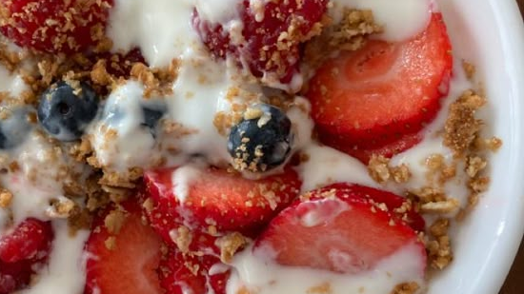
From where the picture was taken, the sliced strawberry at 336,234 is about 0.281 m away.
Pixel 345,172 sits 0.287 m from the camera.
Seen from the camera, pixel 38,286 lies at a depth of 0.295 m.
